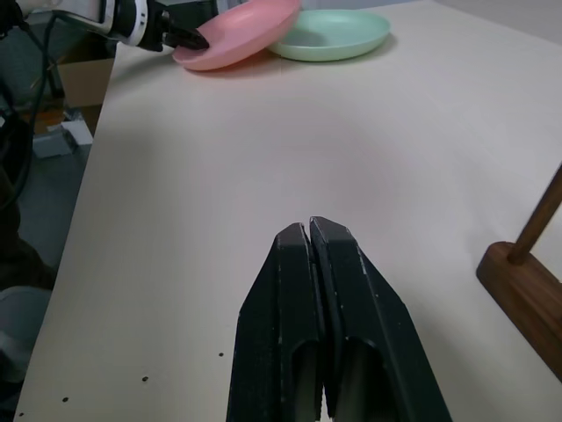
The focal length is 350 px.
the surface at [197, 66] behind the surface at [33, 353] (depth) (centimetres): 27
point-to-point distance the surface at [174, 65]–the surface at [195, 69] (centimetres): 7
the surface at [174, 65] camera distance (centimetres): 52
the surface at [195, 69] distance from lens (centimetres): 48
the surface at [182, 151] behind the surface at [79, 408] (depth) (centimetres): 17
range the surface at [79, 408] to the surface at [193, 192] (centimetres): 17
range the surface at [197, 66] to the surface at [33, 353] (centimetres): 39
